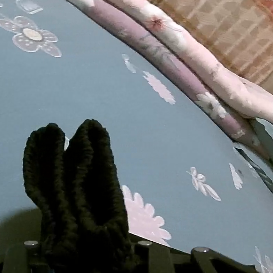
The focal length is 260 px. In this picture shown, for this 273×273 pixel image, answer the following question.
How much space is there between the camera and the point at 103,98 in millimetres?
558

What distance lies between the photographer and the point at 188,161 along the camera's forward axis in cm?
65.0

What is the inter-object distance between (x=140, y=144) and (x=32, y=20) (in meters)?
0.44

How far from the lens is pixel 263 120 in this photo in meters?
1.11

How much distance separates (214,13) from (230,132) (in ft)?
5.22

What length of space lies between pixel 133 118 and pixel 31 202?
36.2 centimetres

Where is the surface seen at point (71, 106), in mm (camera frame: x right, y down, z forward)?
(-114, -56, 451)

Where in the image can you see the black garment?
(78, 186)

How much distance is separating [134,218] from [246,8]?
8.216 feet

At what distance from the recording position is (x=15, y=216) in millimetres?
239

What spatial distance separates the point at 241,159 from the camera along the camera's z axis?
1.10m

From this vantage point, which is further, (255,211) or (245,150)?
(245,150)

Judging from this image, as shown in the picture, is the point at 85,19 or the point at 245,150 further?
the point at 245,150

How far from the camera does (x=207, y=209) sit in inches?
21.86

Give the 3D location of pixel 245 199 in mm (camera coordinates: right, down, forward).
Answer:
(372, 196, 797)

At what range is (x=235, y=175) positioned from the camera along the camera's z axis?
875 mm

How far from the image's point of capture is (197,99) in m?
1.13

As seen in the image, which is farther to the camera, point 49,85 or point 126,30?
point 126,30
